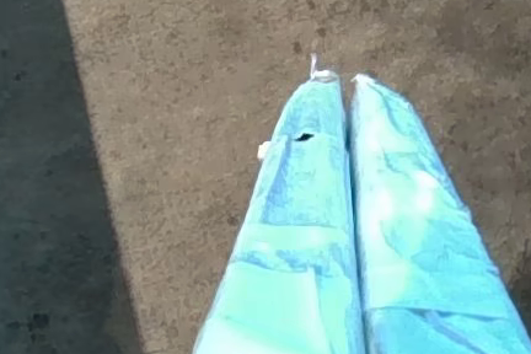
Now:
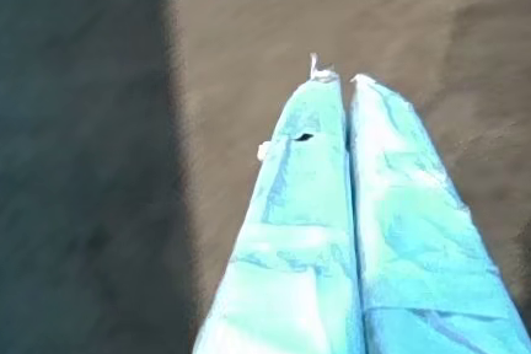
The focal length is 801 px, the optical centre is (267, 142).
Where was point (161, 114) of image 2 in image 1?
[86, 188]
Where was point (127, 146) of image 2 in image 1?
[56, 224]
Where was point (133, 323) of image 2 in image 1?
out of view
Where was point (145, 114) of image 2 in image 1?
[70, 190]
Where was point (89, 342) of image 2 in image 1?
out of view
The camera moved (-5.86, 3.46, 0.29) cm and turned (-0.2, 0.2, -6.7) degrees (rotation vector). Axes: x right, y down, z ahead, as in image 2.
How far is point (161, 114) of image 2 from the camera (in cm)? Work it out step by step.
Match in image 1: (86, 188)
Lens distortion: small
Corrected for the turn = (86, 188) rotated by (0.2, -0.2, 6.7) degrees = (79, 164)
Shift in x = 79 - 161 = -82 px
Pixels from centre = 79 - 267 = -188 px
Depth = (focal length × move right - pixels from centre × move ahead) / shift = (801 × (-5.86) - (-188) × 0.29) / (-82) = (-4693.86 - (-54.52)) / (-82) = -4639.34 / (-82) = 56.6 cm
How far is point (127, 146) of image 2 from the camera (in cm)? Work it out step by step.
Match in image 1: (56, 224)
Lens distortion: small
Corrected for the turn = (56, 224) rotated by (0.2, -0.2, 6.7) degrees = (45, 196)
Shift in x = 45 - 127 = -82 px
Pixels from centre = 45 - 267 = -222 px
Depth = (focal length × move right - pixels from centre × move ahead) / shift = (801 × (-5.86) - (-222) × 0.29) / (-82) = (-4693.86 - (-64.38)) / (-82) = -4629.48 / (-82) = 56.5 cm
